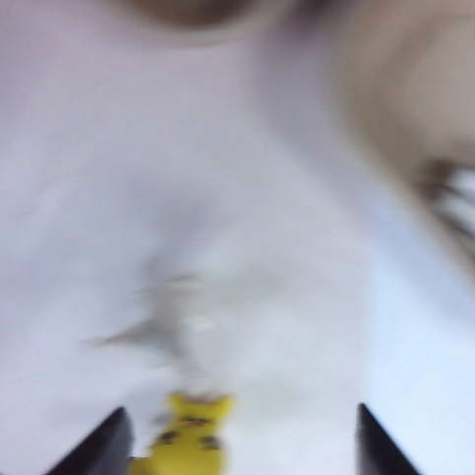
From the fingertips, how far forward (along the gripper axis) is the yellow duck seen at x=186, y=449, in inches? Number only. 1.9
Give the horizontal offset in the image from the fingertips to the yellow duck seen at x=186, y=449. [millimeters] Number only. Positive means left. +34
